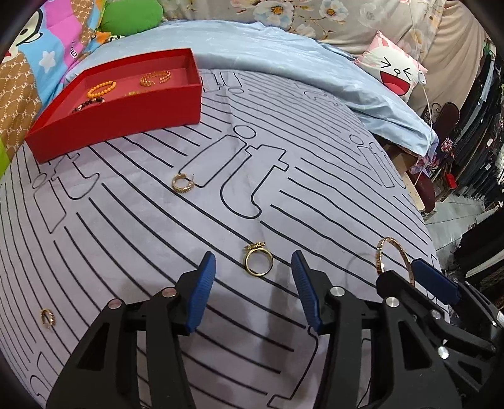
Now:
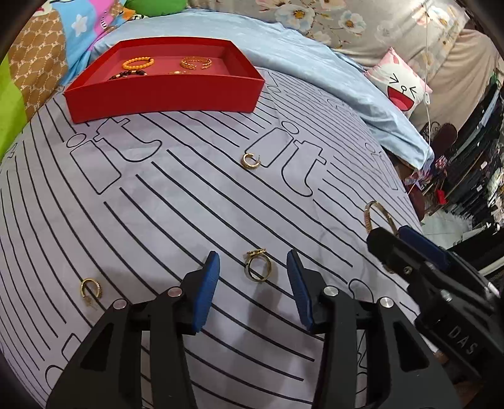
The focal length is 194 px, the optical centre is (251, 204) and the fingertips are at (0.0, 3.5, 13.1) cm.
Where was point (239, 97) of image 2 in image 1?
[182, 108]
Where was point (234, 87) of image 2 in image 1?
[175, 99]
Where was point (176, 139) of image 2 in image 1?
[112, 169]
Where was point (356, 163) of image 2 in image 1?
[334, 162]
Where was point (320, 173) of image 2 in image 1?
[277, 183]
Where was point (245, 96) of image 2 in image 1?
[187, 107]
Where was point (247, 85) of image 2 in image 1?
[187, 94]
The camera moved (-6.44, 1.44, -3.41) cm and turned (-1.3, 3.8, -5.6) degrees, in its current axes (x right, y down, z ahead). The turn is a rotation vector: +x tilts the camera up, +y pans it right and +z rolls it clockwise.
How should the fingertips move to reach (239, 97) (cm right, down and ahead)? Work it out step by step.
In image 1: (182, 108)
Lens distortion: too large to triangulate
Estimated depth ≈ 20.4 cm
Right of the camera ≈ -1.4 cm
Down from the camera ≈ -12.7 cm
Offset = (right, down, depth) - fingertips = (-1.4, -12.7, 20.4) - (0.0, 3.5, 13.1) = (-1.4, -16.2, 7.3) cm
Is that point where the fingertips would close? no
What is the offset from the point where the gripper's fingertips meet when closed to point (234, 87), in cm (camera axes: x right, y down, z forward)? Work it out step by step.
In image 1: (175, 99)
Lens distortion: too large to triangulate
Estimated depth ≈ 19.0 cm
Right of the camera ≈ -2.0 cm
Down from the camera ≈ -13.2 cm
Offset = (right, down, depth) - fingertips = (-2.0, -13.2, 19.0) - (0.0, 3.5, 13.1) = (-2.0, -16.7, 5.9) cm
Is that point where the fingertips would close? no
